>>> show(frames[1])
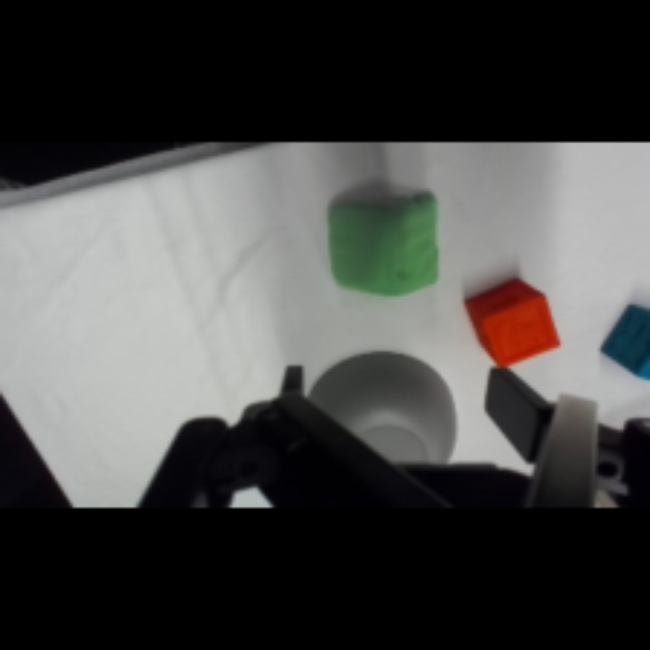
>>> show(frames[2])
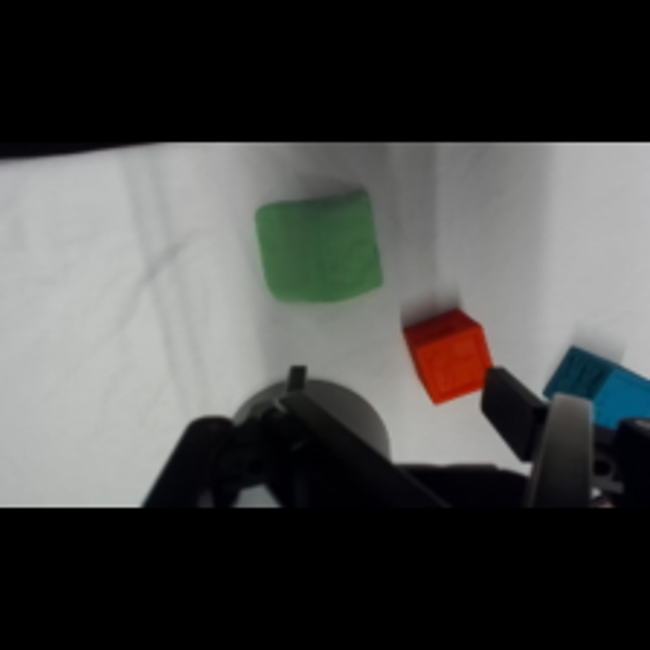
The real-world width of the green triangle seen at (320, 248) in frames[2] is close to 9.5 cm.
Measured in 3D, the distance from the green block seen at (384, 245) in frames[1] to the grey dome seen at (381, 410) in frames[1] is 15.6 cm.
